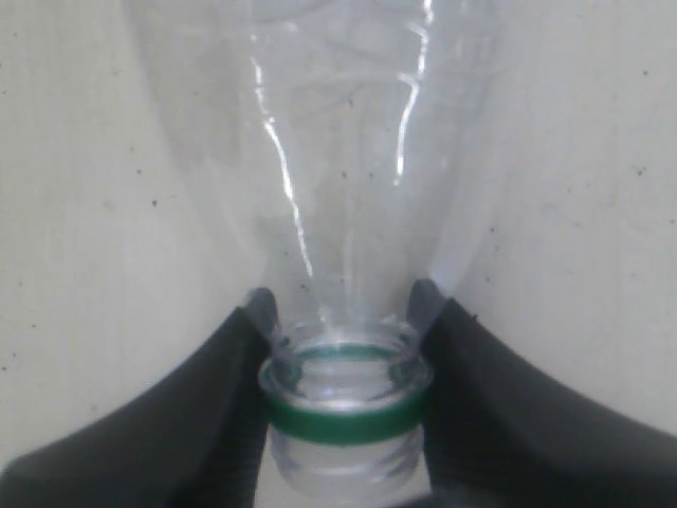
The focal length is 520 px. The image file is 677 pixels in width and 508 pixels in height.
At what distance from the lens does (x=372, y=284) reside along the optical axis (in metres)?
0.133

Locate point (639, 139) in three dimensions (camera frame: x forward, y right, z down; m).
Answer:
(0.117, 0.067, -0.020)

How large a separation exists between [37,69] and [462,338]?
0.142 metres

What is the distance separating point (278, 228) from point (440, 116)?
0.163ft

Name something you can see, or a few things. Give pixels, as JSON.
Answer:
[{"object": "green ring", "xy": [345, 421]}]

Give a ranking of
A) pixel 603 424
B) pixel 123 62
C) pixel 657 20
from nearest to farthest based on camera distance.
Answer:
pixel 603 424 < pixel 657 20 < pixel 123 62

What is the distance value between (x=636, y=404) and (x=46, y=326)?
16.6cm

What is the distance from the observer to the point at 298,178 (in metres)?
0.134

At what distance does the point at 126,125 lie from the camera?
0.484 ft

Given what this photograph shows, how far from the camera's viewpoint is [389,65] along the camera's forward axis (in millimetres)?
127

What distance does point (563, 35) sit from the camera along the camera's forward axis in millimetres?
119

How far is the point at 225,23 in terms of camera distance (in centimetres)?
13.5

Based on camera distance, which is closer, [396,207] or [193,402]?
[193,402]

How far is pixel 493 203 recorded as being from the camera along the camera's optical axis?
0.127 metres

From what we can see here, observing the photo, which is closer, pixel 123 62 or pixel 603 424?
pixel 603 424

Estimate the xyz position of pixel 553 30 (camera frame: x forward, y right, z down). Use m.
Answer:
(0.119, 0.049, -0.045)

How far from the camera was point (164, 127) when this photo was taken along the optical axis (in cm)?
14.4

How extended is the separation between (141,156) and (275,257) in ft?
0.160
